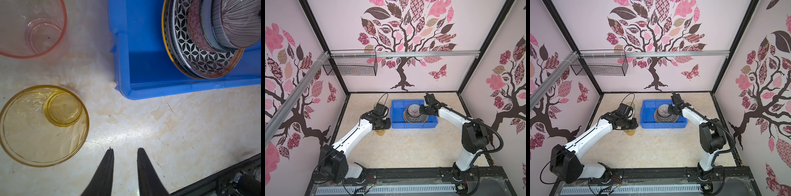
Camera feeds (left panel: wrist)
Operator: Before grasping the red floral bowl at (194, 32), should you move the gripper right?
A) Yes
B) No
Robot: A
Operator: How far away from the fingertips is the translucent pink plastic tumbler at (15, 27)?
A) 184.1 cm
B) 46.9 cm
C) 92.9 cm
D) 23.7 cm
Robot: D
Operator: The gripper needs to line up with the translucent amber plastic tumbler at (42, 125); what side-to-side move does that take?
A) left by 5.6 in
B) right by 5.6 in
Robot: A
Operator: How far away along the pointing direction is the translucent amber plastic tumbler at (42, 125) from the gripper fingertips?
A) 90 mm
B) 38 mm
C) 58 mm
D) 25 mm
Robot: A
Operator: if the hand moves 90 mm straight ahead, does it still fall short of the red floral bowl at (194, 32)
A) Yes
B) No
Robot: A
